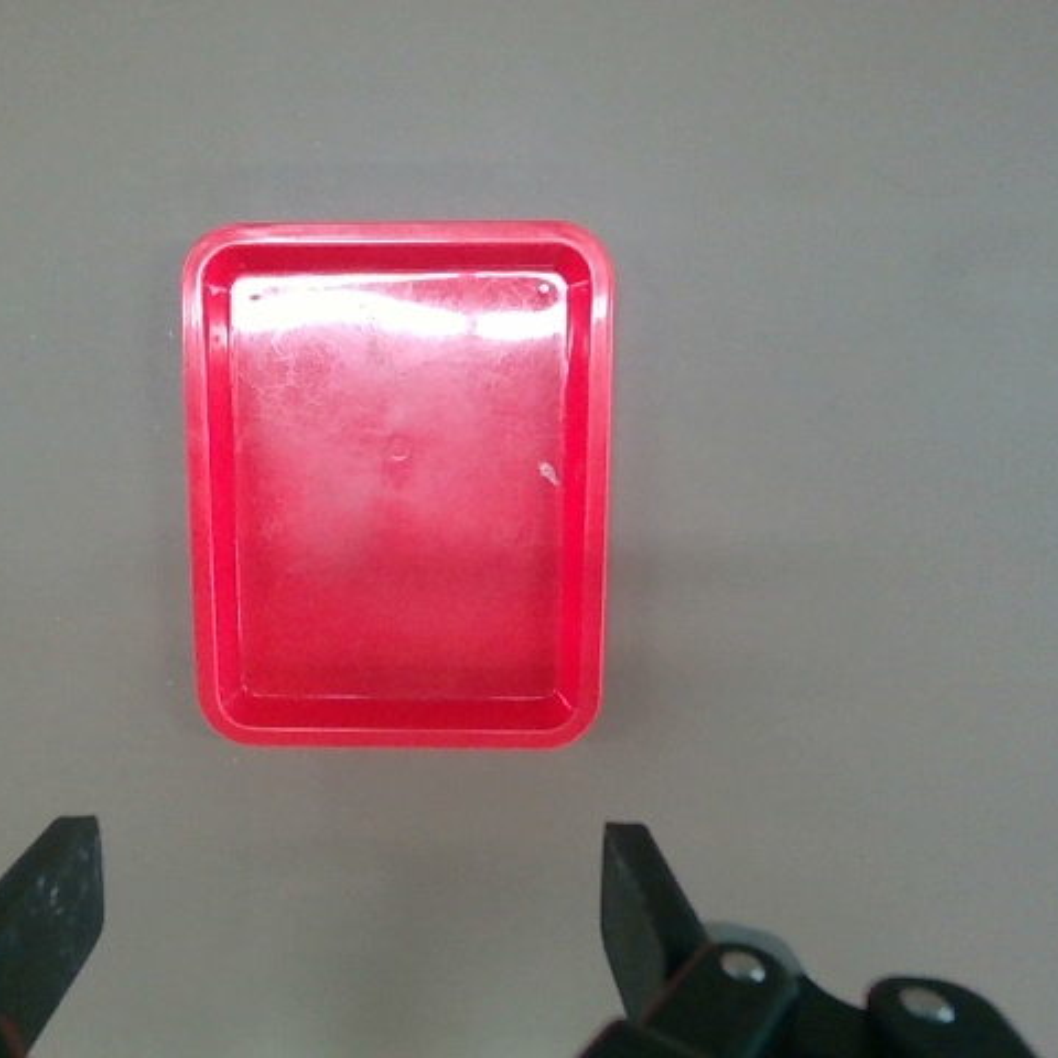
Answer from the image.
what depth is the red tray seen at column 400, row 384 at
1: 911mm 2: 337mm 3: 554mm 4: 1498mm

3

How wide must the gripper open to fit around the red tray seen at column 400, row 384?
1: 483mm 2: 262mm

2

